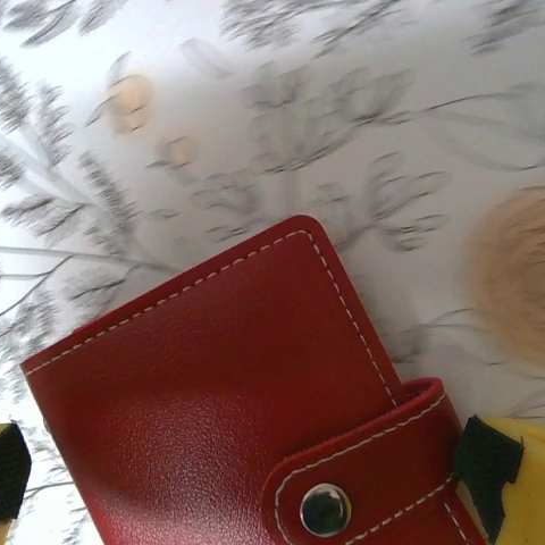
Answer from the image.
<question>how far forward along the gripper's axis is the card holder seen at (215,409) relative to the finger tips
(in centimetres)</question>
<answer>Approx. 0.5 centimetres</answer>
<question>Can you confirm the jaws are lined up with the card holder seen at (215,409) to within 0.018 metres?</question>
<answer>Yes</answer>
